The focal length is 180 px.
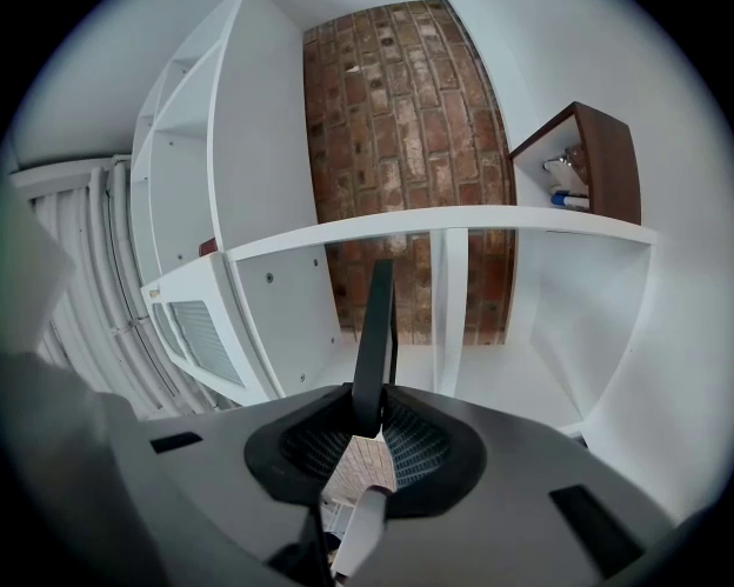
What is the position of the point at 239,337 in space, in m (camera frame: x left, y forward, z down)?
(0.175, 0.210, 0.059)

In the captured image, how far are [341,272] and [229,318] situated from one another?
1.061ft

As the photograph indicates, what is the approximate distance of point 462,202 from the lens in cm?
35.1

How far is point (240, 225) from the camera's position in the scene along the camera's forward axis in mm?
206

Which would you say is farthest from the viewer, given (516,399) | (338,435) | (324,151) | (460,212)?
(324,151)

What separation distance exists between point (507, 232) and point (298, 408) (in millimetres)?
491

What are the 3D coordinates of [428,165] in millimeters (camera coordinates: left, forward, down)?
(-140, 343, -293)

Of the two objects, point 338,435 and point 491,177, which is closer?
point 338,435

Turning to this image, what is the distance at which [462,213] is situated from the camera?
0.109 meters

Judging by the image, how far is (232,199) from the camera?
189mm

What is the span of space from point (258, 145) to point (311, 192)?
0.530 feet

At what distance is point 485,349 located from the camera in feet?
1.136

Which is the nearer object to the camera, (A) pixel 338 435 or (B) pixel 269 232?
(A) pixel 338 435

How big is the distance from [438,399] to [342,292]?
1.466 feet

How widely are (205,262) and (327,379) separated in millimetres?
294

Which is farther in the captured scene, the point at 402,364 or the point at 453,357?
the point at 402,364

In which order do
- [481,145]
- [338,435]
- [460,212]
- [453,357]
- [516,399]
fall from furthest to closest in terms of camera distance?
[481,145] > [516,399] > [453,357] > [460,212] > [338,435]

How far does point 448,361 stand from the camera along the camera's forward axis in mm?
149

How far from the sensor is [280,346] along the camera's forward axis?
0.256m

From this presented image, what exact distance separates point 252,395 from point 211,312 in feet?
0.548

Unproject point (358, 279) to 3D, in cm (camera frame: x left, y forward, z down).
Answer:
(2.4, 48.3, -3.9)

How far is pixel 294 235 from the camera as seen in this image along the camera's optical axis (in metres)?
0.152

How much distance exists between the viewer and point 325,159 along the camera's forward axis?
0.399 m
